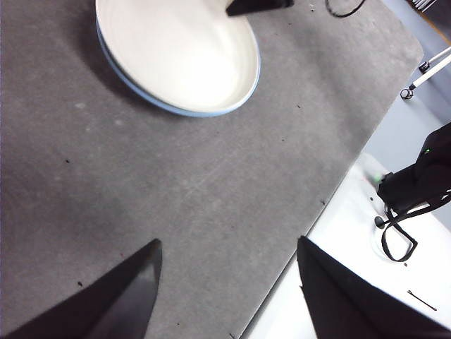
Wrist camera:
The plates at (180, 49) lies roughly 364mm from the fingertips.
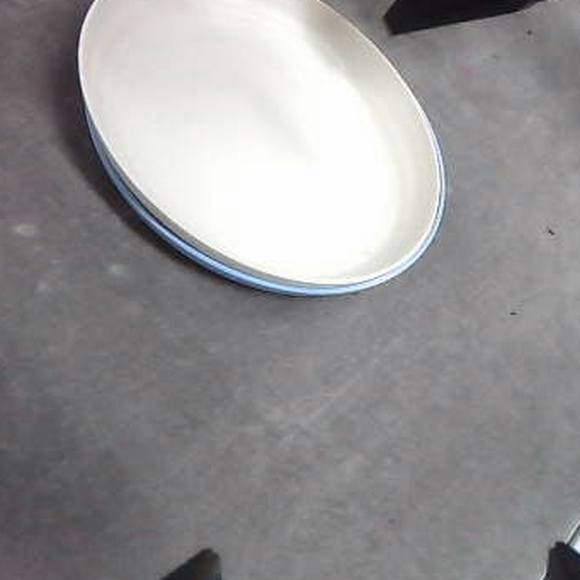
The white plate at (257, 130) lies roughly 370mm from the fingertips.
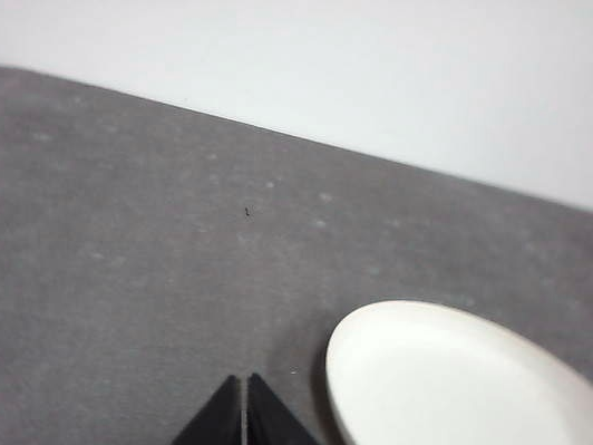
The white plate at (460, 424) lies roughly 240mm from the fingertips.
